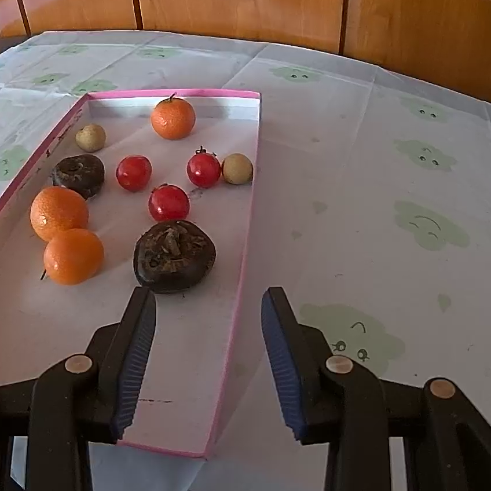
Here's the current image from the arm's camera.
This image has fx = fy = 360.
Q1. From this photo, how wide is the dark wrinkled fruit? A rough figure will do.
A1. That'd be about 5 centimetres.

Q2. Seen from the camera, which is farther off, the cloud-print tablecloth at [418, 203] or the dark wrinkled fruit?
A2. The cloud-print tablecloth lies farther out.

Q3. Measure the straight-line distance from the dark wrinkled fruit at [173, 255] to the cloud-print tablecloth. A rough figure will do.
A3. Somewhere around 20 centimetres.

